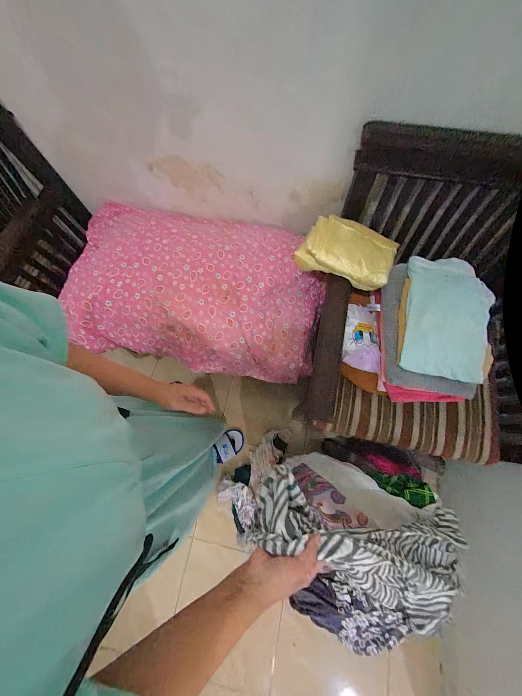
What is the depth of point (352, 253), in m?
0.627
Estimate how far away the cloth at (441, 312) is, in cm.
56.2
